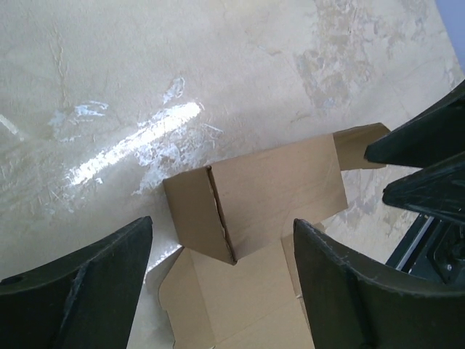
(1) Q: lateral offset of the box at 235,206 from the end effector's fingertips. (Unit: centimetres) Count left as positive.
Solution: -0.7
(2) how much further does the gripper need to advance to be level with the box at 235,206
(Unit: centimetres)
Solution: 1.7
